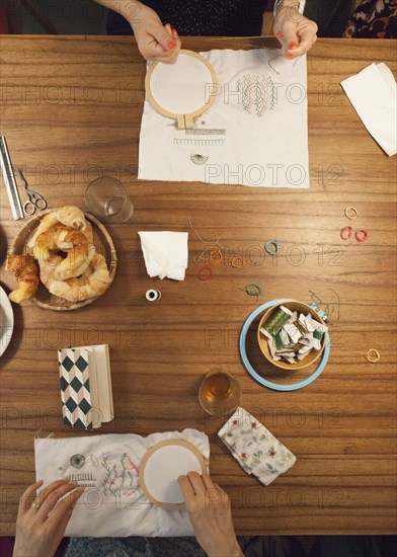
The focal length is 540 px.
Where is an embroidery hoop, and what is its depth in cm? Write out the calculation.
Pixel: (259, 376)
Edge pixels: (243, 325), (312, 382)
Apparent size = √((312 - 243)² + (382 - 325)²) = 89 px
True size ≈ 18.9 cm
Distance = focal length × true size / apparent size = 540 × 18.9 / 89 = 114.7 cm
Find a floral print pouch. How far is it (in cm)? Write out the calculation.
Pixel: (255, 447)
Edge pixels: (228, 419), (283, 473)
Apparent size = √((283 - 228)² + (473 - 419)²) = 77 px
True size ≈ 16.1 cm
Distance = focal length × true size / apparent size = 540 × 16.1 / 77 = 112.9 cm
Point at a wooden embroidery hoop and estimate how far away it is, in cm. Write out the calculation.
Pixel: (180, 115)
Edge pixels: (160, 113), (212, 66)
Apparent size = √((212 - 160)² + (113 - 66)²) = 70 px
True size ≈ 15.3 cm
Distance = focal length × true size / apparent size = 540 × 15.3 / 70 = 118.0 cm
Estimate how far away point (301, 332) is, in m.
1.08
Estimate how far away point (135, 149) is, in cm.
117.1
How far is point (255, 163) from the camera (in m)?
1.17
